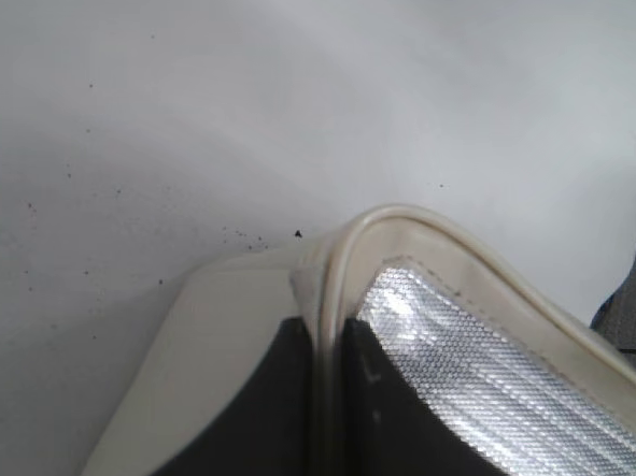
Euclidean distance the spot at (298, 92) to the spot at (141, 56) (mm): 78
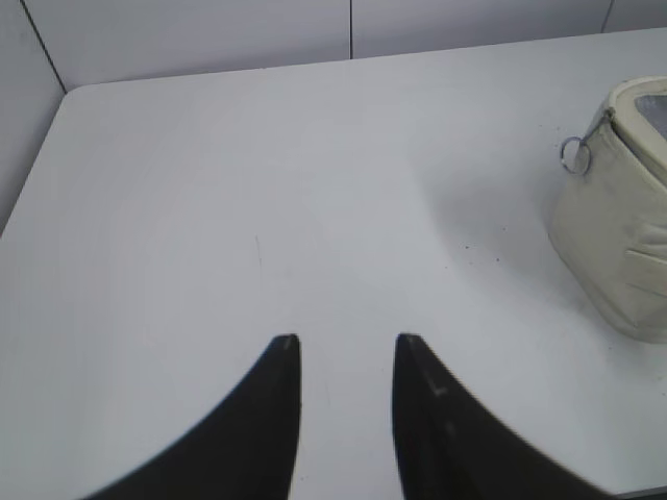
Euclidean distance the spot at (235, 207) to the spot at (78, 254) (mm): 151
